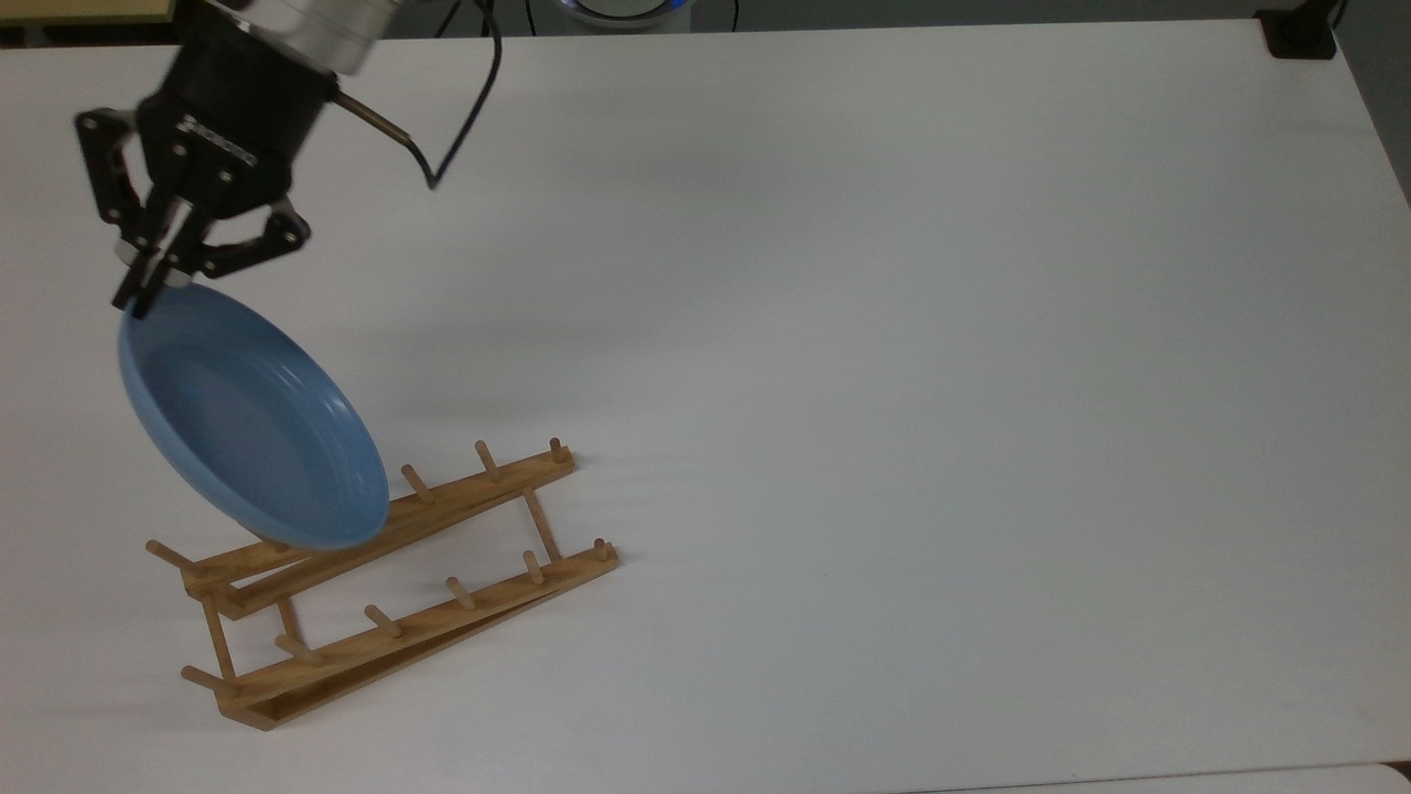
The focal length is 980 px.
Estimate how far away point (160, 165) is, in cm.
52.7
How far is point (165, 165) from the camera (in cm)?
52.7
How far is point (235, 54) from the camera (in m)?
0.499
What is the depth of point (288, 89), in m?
0.513
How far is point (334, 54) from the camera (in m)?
0.513
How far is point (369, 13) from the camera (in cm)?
51.3
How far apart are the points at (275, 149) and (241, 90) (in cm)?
3.5
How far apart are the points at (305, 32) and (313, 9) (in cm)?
1.2
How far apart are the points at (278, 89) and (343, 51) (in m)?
0.039
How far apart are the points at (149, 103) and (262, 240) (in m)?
0.088
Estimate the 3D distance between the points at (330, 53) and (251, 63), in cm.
3.8
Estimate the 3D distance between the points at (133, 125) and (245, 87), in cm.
7.6
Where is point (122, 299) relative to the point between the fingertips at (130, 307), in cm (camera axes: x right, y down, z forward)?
0.1, -0.4, -0.9
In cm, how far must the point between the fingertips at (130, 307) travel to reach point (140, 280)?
1.6
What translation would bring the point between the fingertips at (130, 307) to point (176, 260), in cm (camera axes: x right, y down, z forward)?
3.5, -2.4, -1.6
